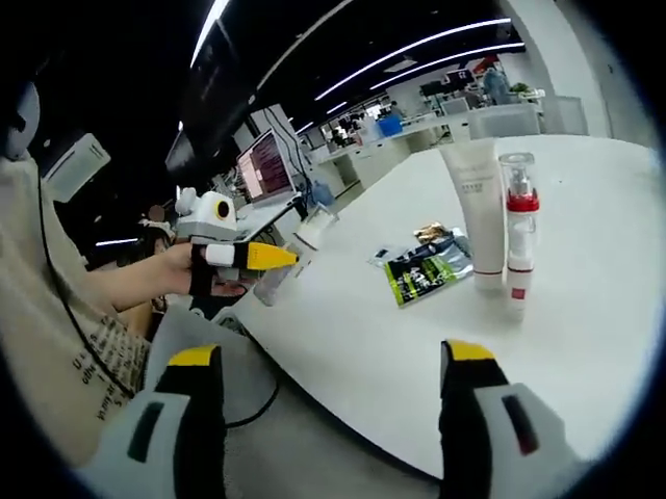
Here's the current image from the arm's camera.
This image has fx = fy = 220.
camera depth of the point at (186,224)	23.0 cm.
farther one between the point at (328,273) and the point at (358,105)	The point at (358,105).
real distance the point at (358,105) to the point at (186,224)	599.6 cm.
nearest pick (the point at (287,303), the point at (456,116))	The point at (287,303).
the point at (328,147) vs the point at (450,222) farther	The point at (328,147).
